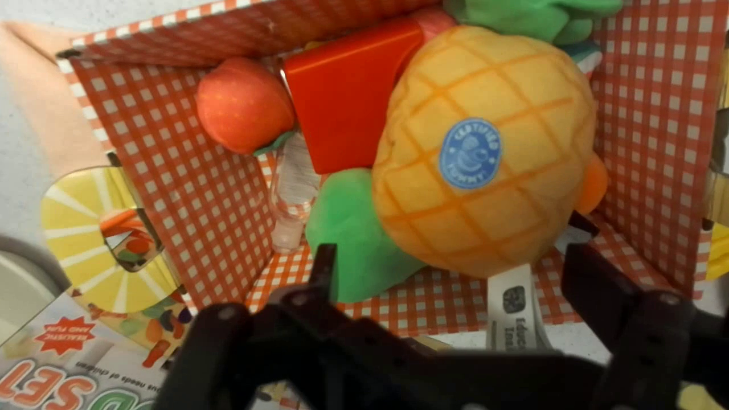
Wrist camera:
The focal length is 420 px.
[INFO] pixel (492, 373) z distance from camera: 9.0 cm
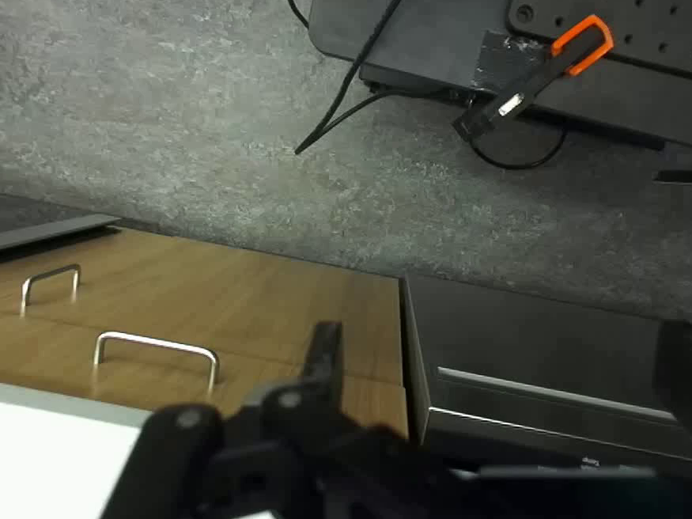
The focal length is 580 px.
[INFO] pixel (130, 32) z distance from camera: 128.3 cm
